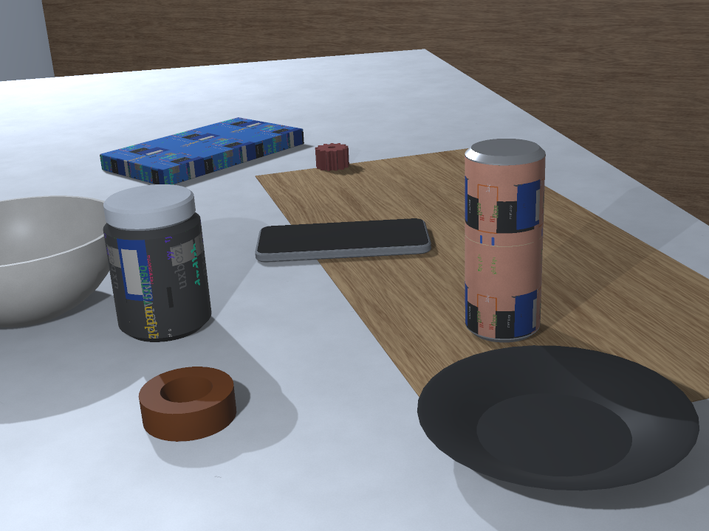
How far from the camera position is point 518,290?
0.623 meters

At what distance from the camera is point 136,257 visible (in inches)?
25.14

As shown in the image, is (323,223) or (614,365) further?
(323,223)

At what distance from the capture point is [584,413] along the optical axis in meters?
0.544

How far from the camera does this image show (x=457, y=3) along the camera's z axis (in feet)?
11.344

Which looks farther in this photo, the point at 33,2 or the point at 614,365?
the point at 33,2

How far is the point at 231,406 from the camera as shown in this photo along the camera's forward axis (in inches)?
22.07

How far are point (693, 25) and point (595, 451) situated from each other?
2.972 meters

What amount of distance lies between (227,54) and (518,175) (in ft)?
11.610

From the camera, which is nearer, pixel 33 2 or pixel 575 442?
pixel 575 442

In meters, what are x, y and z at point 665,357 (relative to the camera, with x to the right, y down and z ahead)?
(0.206, 0.061, 0.611)

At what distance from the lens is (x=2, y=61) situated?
4115 millimetres

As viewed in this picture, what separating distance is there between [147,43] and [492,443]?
3894 millimetres

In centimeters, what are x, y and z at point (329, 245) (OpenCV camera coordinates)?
(-2.2, -1.7, 81.0)

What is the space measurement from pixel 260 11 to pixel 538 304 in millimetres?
3400

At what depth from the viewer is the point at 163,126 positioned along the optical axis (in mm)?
1308

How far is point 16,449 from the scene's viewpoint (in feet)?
1.790
